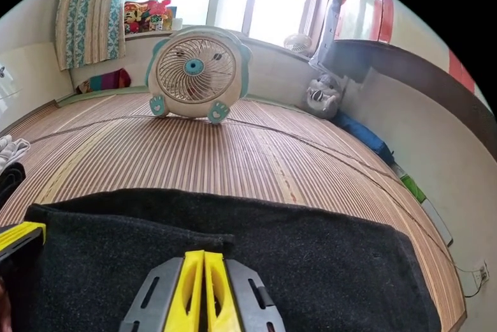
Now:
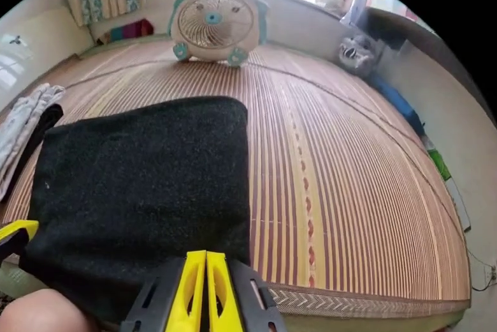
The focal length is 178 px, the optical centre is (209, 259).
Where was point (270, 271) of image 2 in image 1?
out of view
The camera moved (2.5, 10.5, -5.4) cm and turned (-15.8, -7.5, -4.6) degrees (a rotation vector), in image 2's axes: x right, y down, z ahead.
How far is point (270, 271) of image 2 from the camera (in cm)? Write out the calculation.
In image 1: out of view, so can't triangulate
Estimated depth ≈ 21.1 cm
